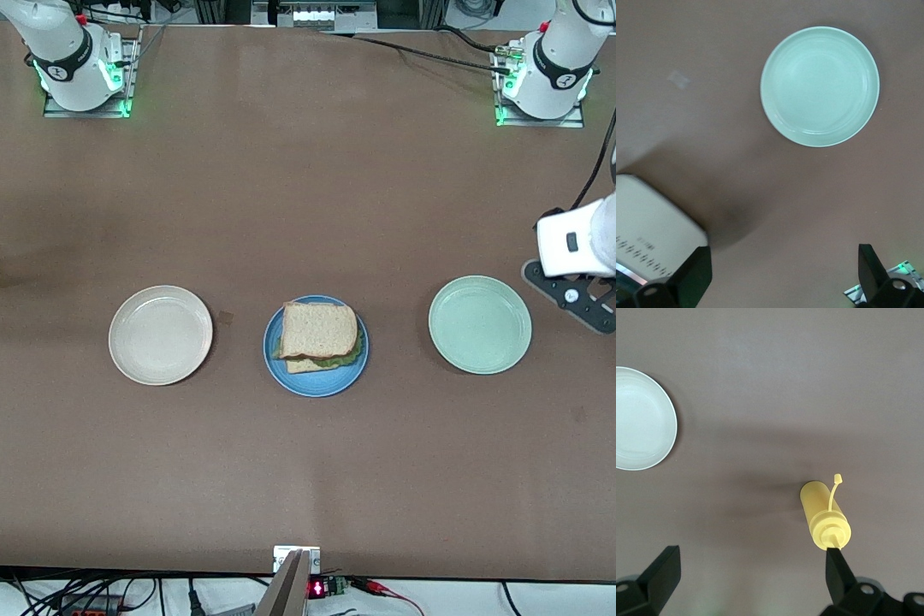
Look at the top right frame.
What is the depth gap between the gripper fingertips and the toaster seen at x=641, y=231, along the approach direction only? Measure in centimeters. Digits only.
26.0
I need to line up with the mint-green plate seen at x=819, y=86. How far sideways? Measure in centimeters. Digits only. Positive means right.
+3.9
Tell me which way, left or right, the TCP should go for the toaster seen at x=641, y=231.
left
How far forward until the jaws are level with the mint-green plate seen at x=819, y=86? Measure in centimeters. Digits only.
28.1
